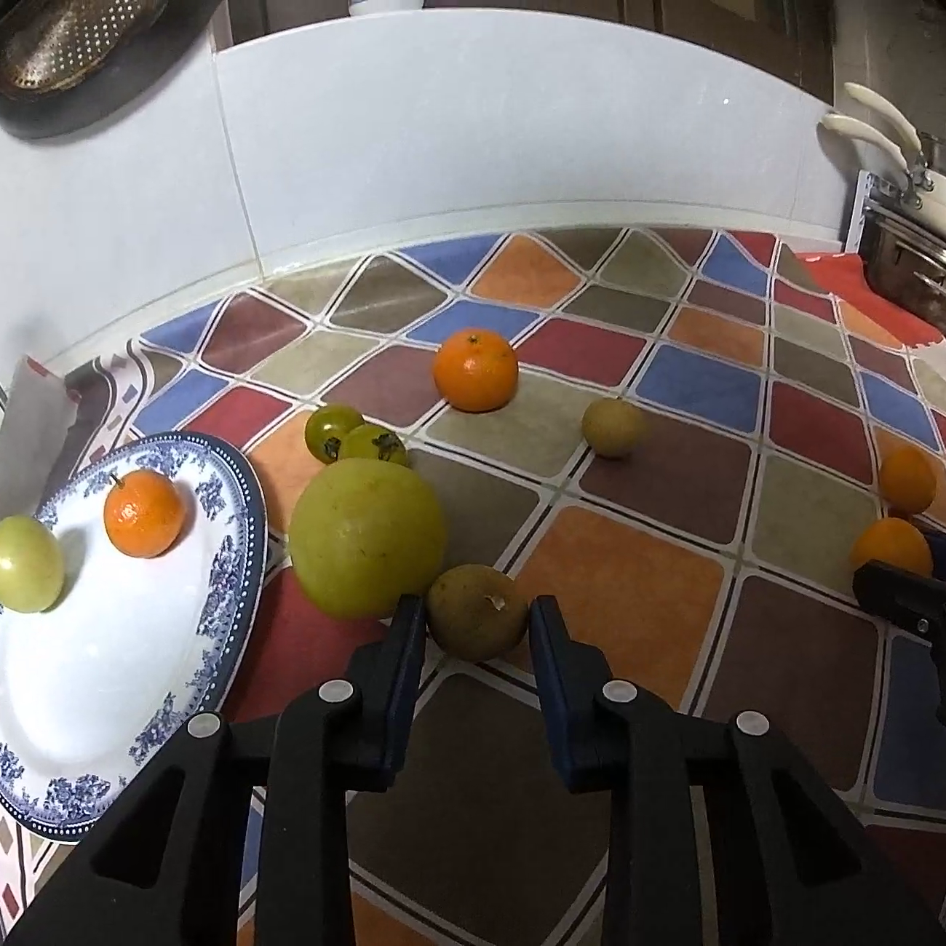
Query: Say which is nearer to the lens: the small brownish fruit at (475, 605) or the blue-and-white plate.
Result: The small brownish fruit sits closer.
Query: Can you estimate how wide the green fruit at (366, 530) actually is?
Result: That'd be about 4.8 centimetres.
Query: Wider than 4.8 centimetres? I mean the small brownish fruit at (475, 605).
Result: no
